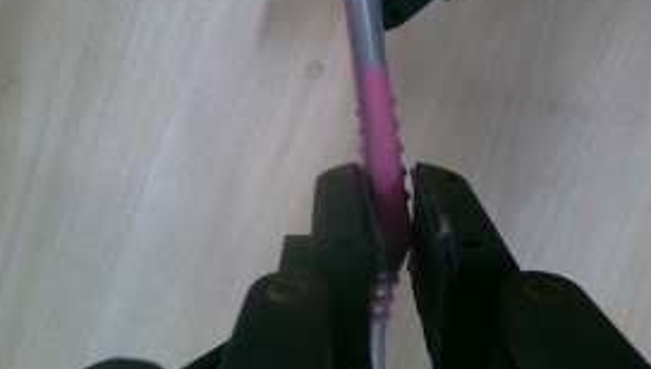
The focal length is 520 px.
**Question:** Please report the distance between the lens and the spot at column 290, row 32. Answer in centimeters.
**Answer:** approximately 17.0 centimeters

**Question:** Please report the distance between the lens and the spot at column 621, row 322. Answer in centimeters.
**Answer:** approximately 18.5 centimeters

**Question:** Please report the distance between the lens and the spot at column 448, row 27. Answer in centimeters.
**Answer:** approximately 17.5 centimeters

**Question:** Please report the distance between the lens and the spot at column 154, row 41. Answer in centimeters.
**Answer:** approximately 16.6 centimeters

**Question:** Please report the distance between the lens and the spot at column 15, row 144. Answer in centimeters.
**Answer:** approximately 16.5 centimeters

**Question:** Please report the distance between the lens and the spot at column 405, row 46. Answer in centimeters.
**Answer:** approximately 17.4 centimeters

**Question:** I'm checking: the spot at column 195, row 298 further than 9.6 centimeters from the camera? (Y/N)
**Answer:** Y

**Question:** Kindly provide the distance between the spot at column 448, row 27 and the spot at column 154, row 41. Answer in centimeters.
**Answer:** approximately 9.7 centimeters

